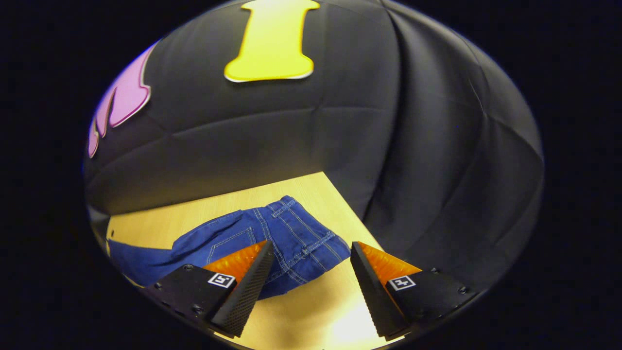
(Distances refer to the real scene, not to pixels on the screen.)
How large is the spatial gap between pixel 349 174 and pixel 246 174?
333 millimetres

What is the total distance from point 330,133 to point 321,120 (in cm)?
5.2

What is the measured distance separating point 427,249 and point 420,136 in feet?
1.551

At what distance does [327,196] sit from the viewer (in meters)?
0.415

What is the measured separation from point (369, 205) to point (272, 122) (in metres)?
0.560

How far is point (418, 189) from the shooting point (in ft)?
1.370

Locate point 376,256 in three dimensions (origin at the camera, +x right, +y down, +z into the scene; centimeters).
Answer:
(5.2, 7.0, 10.3)

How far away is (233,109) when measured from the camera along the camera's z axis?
0.237m

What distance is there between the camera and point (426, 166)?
367 millimetres

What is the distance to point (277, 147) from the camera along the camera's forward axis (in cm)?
34.4

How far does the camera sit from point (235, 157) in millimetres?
312

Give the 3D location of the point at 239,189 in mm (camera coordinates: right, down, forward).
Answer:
(-196, 33, 387)

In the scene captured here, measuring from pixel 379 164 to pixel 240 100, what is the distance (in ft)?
1.609

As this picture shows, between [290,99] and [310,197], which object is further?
[310,197]

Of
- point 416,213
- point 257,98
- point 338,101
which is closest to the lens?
point 257,98

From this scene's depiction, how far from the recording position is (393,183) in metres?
0.502

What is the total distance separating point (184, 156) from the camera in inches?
9.57

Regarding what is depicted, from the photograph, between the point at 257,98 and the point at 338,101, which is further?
the point at 338,101

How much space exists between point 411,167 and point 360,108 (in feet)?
0.843

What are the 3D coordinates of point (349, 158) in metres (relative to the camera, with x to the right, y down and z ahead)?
(0.117, -0.073, 0.471)

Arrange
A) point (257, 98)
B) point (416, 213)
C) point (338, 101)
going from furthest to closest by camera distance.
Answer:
1. point (416, 213)
2. point (338, 101)
3. point (257, 98)

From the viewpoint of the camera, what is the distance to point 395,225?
0.546 m

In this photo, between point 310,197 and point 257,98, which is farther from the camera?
point 310,197
